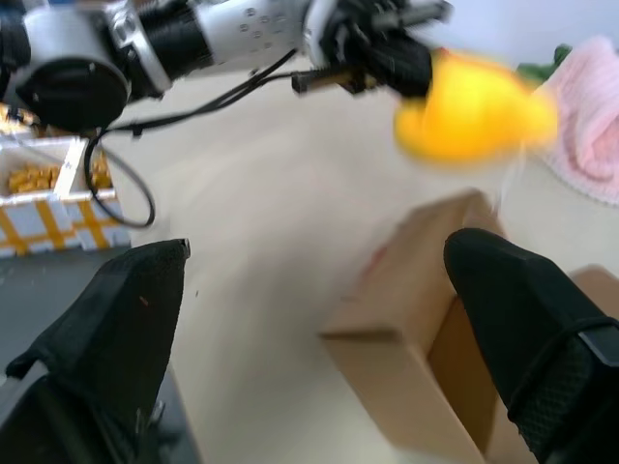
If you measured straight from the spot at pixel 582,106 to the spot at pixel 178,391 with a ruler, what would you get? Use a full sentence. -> The distance of the spot at pixel 582,106 from the spot at pixel 178,391 is about 58.7 centimetres.
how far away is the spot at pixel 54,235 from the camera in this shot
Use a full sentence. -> The spot at pixel 54,235 is at a depth of 127.7 centimetres.
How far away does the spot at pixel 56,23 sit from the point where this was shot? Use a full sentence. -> The distance from the camera to the spot at pixel 56,23 is 23.7 centimetres.
